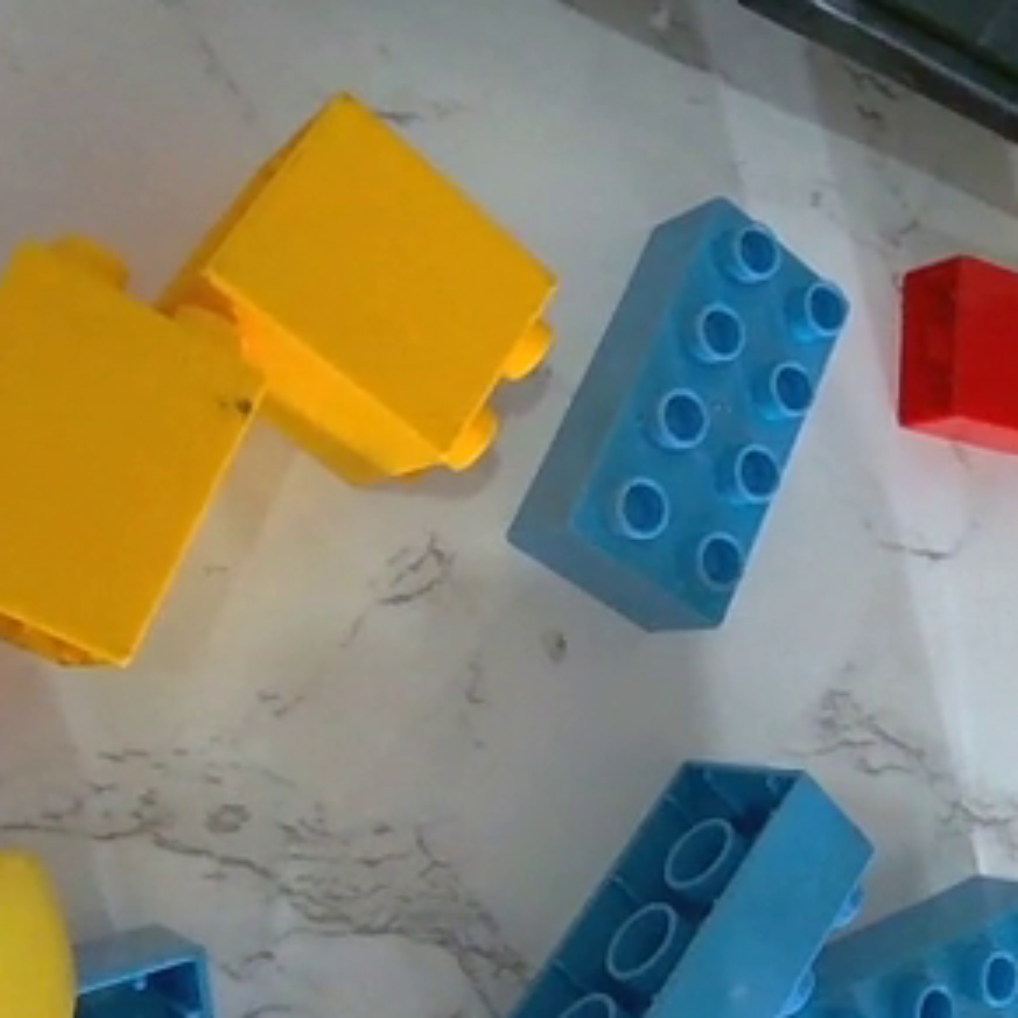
**Question:** After turning the image 90 degrees clockwise, is the blue brick at column 652, row 491 below or above the yellow lego at column 383, row 302?
**Answer:** below

**Question:** Going left to right through the image, is the blue brick at column 652, row 491 the first of the blue brick at column 652, row 491 and the yellow lego at column 383, row 302 you would count?
**Answer:** no

**Question:** Suppose a haze effect is added that grows stronger toward the top of the picture; which of the blue brick at column 652, row 491 or the blue lego at column 942, row 1009 looks hazier?
**Answer:** the blue brick

